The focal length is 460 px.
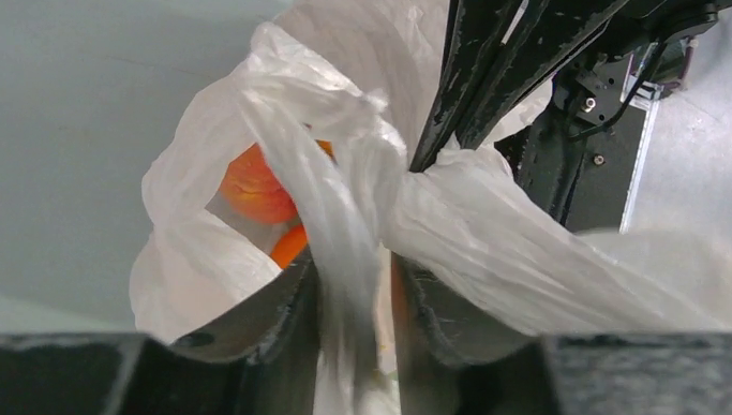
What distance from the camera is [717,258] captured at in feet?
1.55

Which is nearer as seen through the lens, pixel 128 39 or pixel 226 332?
pixel 226 332

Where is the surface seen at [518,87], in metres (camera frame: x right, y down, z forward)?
(0.037, -0.029, 0.111)

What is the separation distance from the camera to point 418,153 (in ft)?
0.43

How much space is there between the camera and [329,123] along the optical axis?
5.04 inches

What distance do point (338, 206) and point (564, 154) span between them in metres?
0.38

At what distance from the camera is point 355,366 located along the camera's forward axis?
127mm

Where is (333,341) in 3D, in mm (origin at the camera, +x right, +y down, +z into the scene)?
(-9, 36, 125)

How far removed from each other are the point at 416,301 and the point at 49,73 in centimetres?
39.4

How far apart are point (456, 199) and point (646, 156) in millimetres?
429

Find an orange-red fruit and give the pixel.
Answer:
(252,186)

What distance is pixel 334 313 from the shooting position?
0.407ft

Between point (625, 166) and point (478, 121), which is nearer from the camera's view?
point (478, 121)

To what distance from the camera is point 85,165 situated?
0.36 meters

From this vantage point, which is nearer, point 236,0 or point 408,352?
point 408,352

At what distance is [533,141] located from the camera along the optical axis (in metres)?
0.44

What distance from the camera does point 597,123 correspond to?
1.462 ft

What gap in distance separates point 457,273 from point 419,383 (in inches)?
1.78
